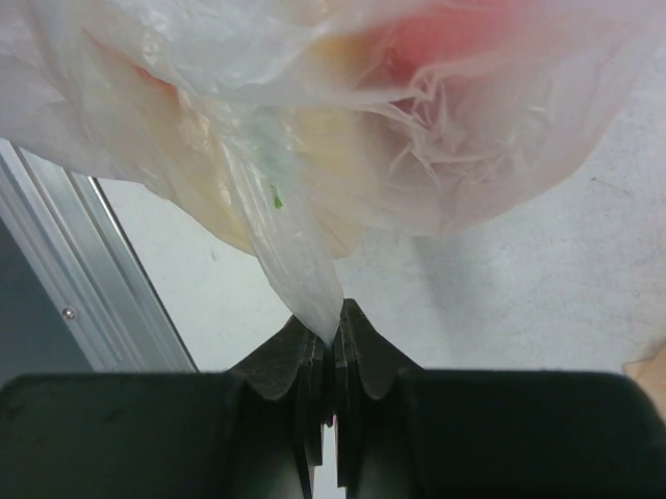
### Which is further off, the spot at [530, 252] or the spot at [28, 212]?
the spot at [28, 212]

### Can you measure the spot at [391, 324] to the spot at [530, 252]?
3.8 in

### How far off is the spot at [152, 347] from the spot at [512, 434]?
13.0 in

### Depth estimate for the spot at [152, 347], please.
12.5 in

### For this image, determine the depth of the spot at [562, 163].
8.7 in

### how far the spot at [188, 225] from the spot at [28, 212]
5.0 in

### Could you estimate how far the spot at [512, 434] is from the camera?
1.3 in

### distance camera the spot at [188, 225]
10.8 in

